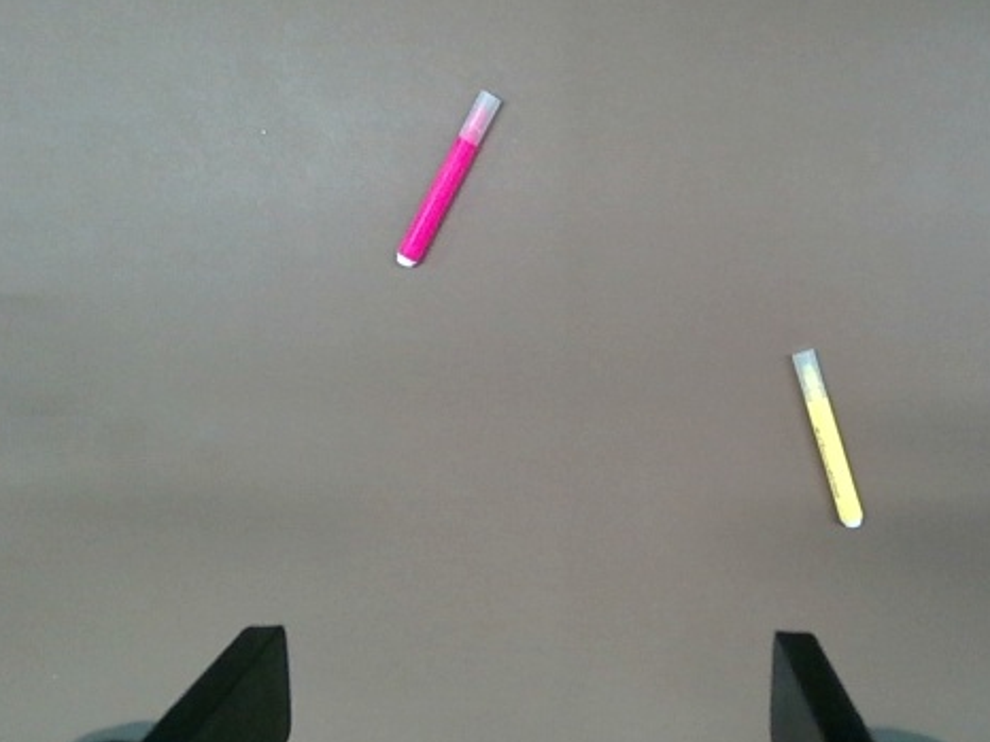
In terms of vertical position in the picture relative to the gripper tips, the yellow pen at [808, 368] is further up.
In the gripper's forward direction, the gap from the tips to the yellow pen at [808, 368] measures 16.3 in.
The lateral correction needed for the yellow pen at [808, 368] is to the right.
